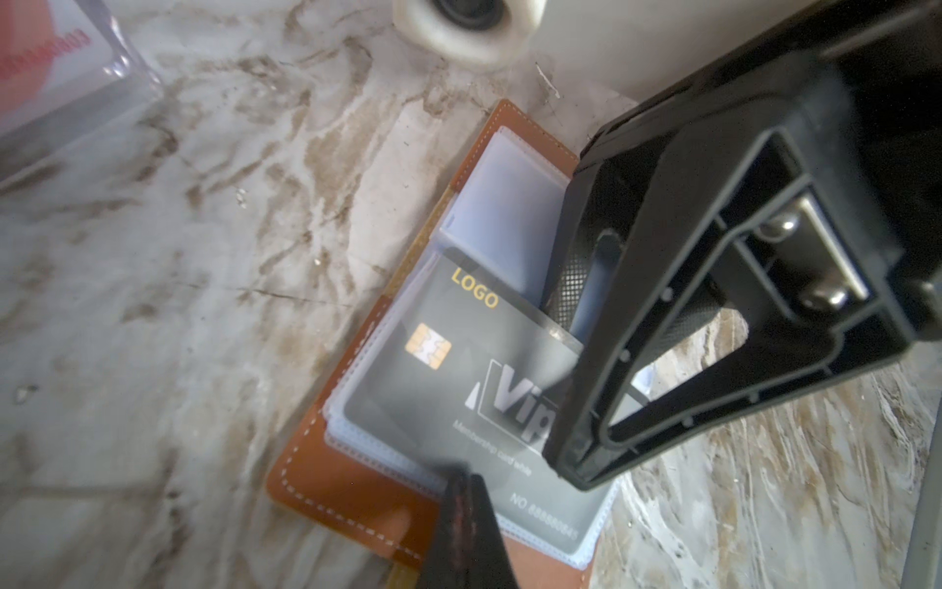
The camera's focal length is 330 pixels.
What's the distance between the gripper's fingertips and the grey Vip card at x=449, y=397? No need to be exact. About 0.03 m
